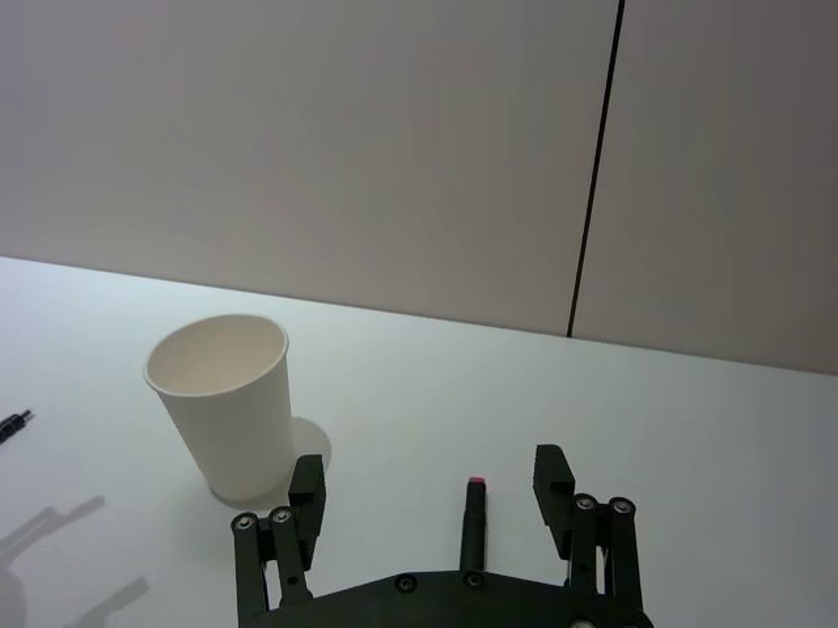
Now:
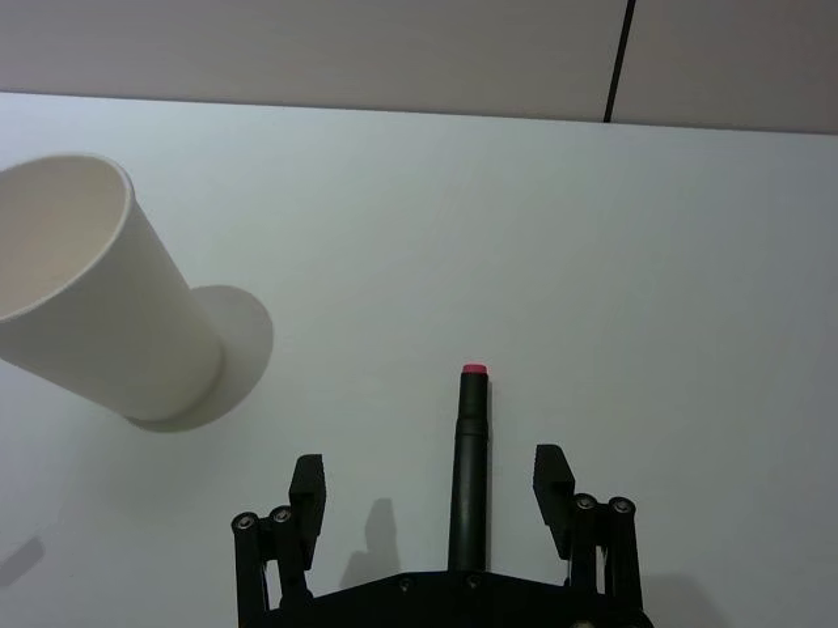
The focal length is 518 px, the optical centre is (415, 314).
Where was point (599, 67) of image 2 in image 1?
[562, 301]
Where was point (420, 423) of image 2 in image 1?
[437, 518]
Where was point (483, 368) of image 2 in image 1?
[483, 480]
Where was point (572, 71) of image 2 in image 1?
[545, 302]
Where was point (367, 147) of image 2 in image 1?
[402, 337]
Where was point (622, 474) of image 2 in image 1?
hidden
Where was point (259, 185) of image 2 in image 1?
[323, 354]
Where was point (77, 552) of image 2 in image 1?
[174, 591]
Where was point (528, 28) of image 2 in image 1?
[517, 273]
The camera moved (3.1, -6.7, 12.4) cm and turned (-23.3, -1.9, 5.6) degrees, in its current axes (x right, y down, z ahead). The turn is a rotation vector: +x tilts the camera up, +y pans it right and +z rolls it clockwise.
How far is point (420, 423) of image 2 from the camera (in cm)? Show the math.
Same point in image 1: (437, 518)
Lens distortion: small
With the camera's turn undone = (437, 518) rotated by (23.3, 1.9, -5.6) degrees = (461, 295)
Parallax in y = 295 - 423 = -128 px
Pixels from centre = 295 - 314 = -19 px
Depth = (focal length * move down - pixels from centre * move ahead) / parallax = (518 * (-6.7) - (-19) * 12.4) / (-128) = (-3470.6 - (-235.6)) / (-128) = -3235 / (-128) = 25.3 cm
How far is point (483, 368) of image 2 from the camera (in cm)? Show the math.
Same point in image 1: (483, 480)
Lens distortion: small
With the camera's turn undone = (483, 480) rotated by (23.3, 1.9, -5.6) degrees = (503, 256)
Parallax in y = 256 - 368 = -112 px
Pixels from centre = 256 - 314 = -58 px
Depth = (focal length * move down - pixels from centre * move ahead) / parallax = (518 * (-6.7) - (-58) * 12.4) / (-112) = (-3470.6 - (-719.2)) / (-112) = -2751.4 / (-112) = 24.6 cm
